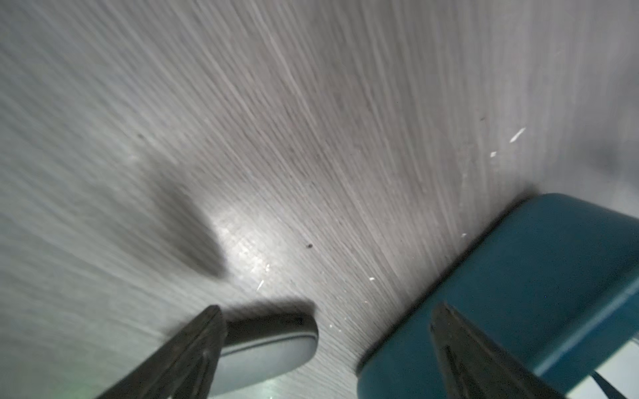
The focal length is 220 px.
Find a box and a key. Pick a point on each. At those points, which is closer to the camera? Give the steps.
Box: at (518, 276), depth ≈ 13.6 cm
Key: at (265, 348), depth ≈ 11.5 cm
Compare the depths: 11.5 < 13.6
Answer: key
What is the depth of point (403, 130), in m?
0.103
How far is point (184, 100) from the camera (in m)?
0.071
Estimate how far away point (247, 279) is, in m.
0.109
